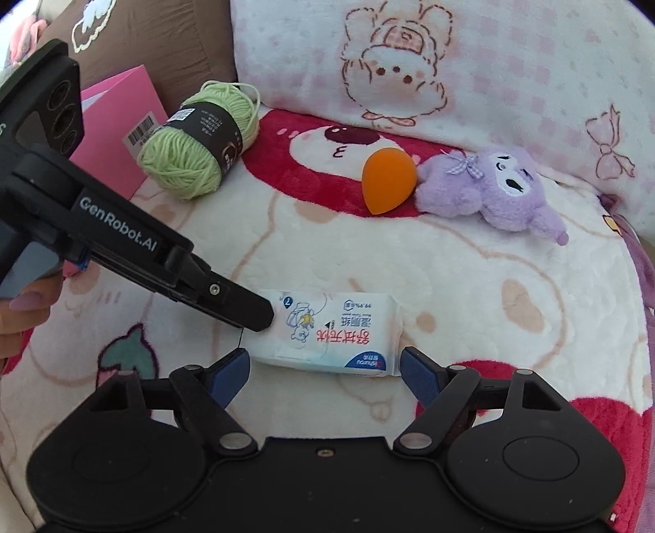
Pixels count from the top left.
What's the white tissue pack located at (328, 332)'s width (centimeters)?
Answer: Just about 3.7 centimeters.
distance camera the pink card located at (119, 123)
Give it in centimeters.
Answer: About 21.6 centimeters from the camera.
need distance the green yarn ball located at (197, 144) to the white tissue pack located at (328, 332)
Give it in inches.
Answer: I get 7.0 inches.
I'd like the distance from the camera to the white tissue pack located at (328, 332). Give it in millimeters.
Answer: It's roughly 139 millimeters from the lens.
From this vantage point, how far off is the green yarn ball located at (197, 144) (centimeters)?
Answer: About 20.4 centimeters.
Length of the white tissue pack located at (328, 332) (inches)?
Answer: around 2.5 inches
